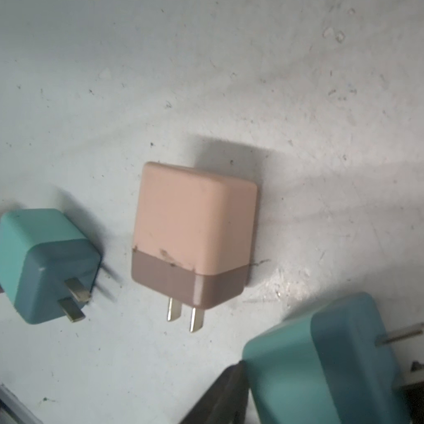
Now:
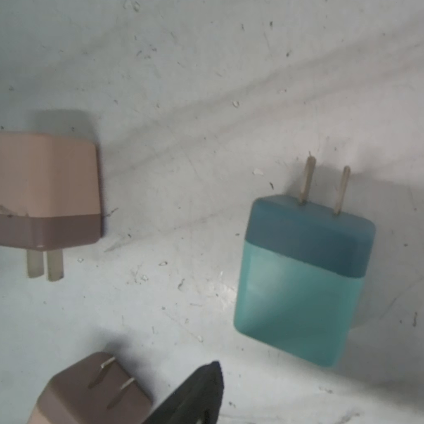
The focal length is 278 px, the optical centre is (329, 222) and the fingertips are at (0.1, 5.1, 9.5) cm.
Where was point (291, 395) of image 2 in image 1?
out of view
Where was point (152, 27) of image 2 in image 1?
[355, 64]
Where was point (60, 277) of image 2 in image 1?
[200, 327]
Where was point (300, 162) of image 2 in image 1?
out of view
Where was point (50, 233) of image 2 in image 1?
[211, 292]
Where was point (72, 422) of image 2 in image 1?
out of view
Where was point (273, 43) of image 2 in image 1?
out of view
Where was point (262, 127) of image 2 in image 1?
out of view
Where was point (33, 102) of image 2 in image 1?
[191, 125]
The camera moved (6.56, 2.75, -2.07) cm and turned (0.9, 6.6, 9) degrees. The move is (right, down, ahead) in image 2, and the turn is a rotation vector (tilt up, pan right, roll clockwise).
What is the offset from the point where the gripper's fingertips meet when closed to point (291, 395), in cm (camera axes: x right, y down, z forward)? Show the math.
In image 1: out of view, so can't triangulate
Estimated depth ≈ 12.3 cm
Right of the camera ≈ -1.7 cm
Down from the camera ≈ 7.2 cm
Offset = (right, down, depth) − fingertips = (-1.7, 7.2, 12.3) − (0.1, 5.1, 9.5) = (-1.8, 2.1, 2.8) cm
Would closing now pinch that exact spot? no
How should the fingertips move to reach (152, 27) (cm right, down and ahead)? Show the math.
In image 1: (355, 64)
Lens distortion: small
Corrected for the turn = (355, 64) rotated by (-0.9, -6.6, -9) degrees = (298, 70)
Disparity in x = 298 − 152 = 146 px
Pixels from centre = 298 − 329 = -31 px
Depth = (focal length × move right − pixels from centre × move ahead) ÷ disparity = (278 × 6.56 − (-31) × (-2.07)) ÷ 146 = (1823.68 − 64.17) ÷ 146 = 1759.51 ÷ 146 = 12.1 cm
Right of the camera ≈ -7.8 cm
Down from the camera ≈ -7.9 cm
Offset = (right, down, depth) − fingertips = (-7.8, -7.9, 12.1) − (0.1, 5.1, 9.5) = (-7.9, -13.0, 2.6) cm
Would closing now pinch that exact spot? no
